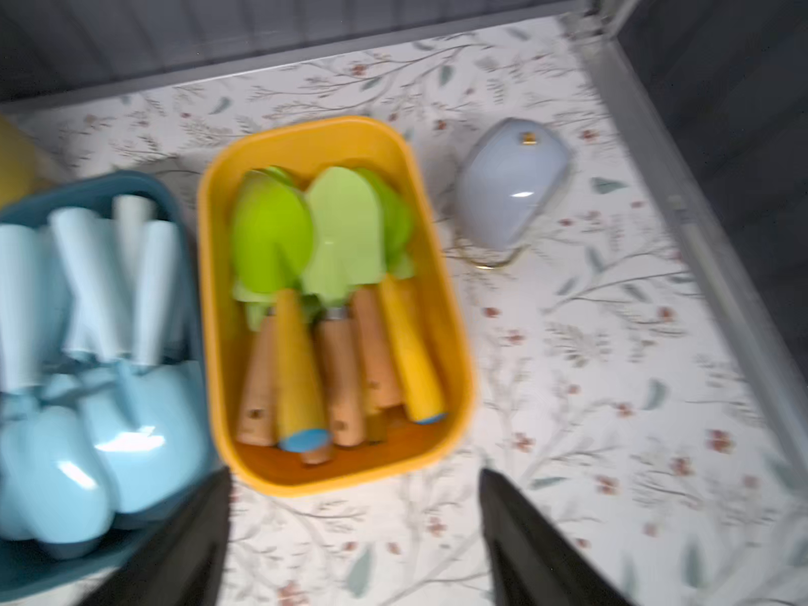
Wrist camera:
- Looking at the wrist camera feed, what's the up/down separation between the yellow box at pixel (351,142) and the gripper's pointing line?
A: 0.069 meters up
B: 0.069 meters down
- A
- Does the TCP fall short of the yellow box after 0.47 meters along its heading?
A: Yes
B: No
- B
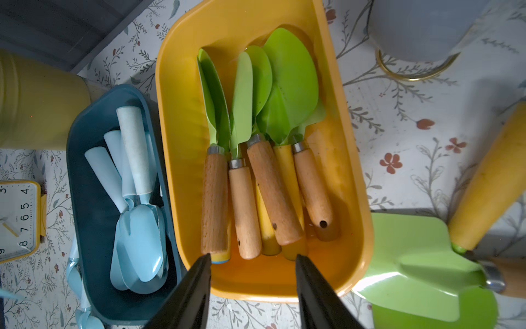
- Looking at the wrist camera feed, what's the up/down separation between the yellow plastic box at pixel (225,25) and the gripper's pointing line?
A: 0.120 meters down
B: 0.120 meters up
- B
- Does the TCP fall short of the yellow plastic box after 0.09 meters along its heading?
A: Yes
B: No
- A
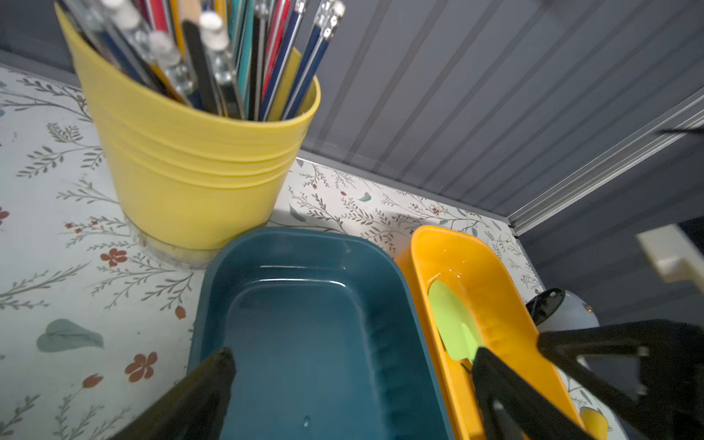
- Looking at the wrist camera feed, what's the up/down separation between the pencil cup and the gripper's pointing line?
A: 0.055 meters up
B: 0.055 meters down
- A
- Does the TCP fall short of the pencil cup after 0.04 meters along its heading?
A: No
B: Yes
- B
